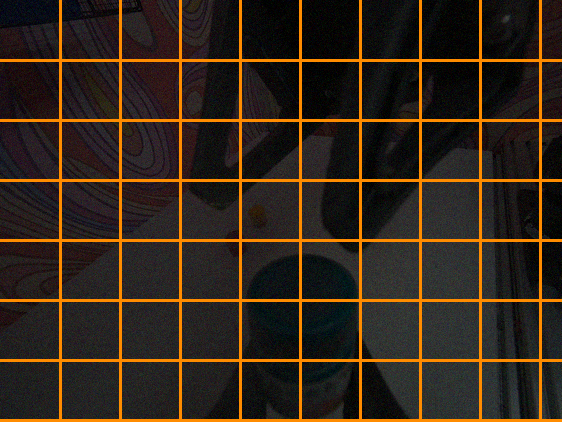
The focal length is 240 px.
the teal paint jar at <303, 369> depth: 2.4 in
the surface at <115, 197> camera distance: 22.4 in
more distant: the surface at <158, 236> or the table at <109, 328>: the surface at <158, 236>
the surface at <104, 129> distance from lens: 21.0 in
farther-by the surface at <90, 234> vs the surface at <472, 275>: 8.7 in
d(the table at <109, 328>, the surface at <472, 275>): 22.3 in
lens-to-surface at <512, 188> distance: 16.6 in
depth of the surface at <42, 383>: 14.4 in
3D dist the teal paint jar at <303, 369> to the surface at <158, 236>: 22.5 in
